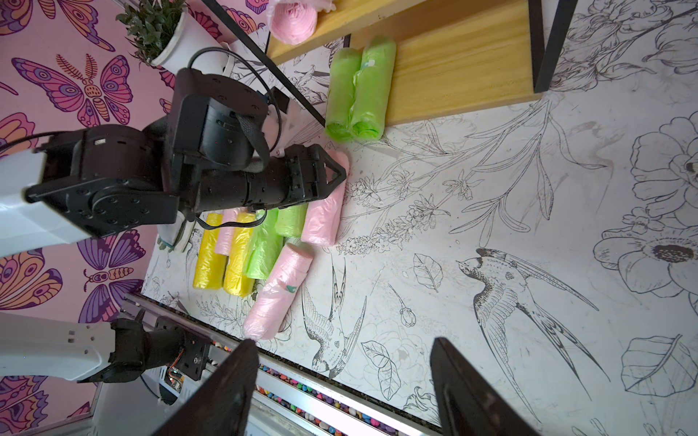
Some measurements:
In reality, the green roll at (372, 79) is 5.1 centimetres wide.
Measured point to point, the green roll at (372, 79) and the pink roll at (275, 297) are 33.0 centimetres apart.
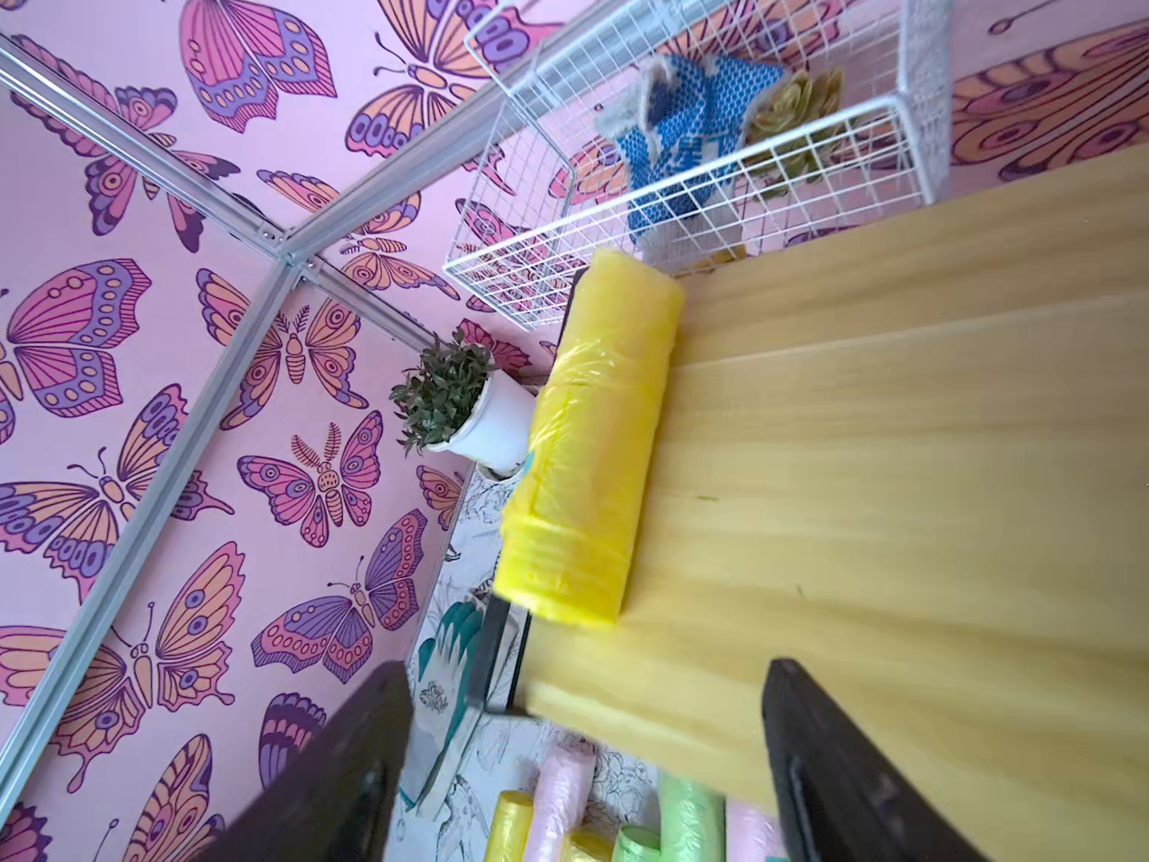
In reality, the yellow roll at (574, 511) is 4.9 centimetres wide.
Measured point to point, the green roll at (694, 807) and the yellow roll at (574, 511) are 39.3 centimetres apart.
